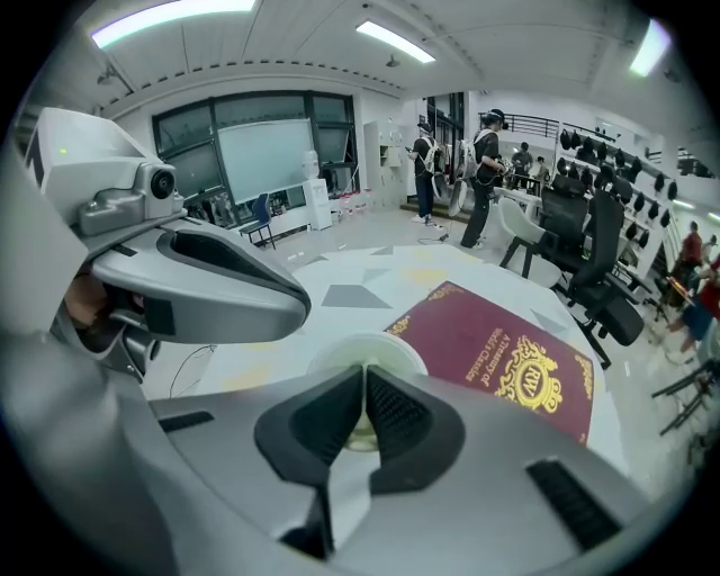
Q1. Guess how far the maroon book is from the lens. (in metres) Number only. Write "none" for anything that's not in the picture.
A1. 0.13

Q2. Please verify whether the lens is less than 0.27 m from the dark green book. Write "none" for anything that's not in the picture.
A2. none

